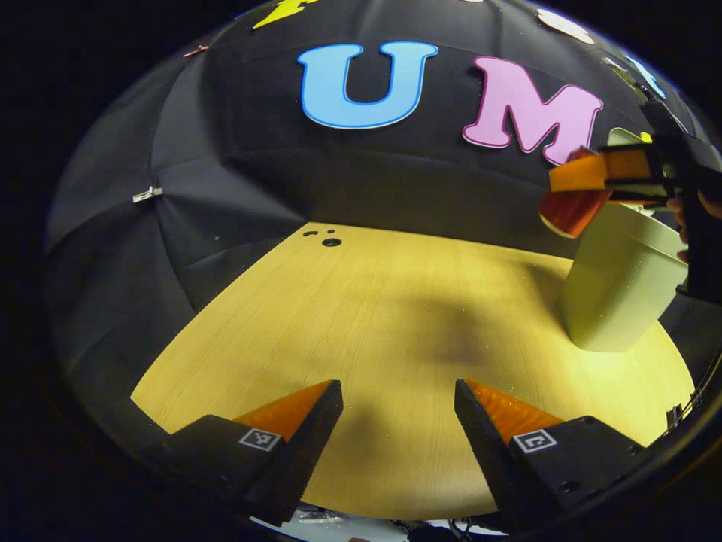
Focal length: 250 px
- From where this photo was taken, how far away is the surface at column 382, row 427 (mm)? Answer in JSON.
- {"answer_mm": 220}
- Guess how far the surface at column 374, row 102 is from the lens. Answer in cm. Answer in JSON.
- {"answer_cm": 43.0}
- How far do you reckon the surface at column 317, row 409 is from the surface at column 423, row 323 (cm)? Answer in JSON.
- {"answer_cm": 30.6}
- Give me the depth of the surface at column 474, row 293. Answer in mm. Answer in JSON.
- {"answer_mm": 453}
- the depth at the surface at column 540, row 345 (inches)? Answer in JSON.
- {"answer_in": 12.1}
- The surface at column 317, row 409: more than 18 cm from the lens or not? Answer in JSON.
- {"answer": false}
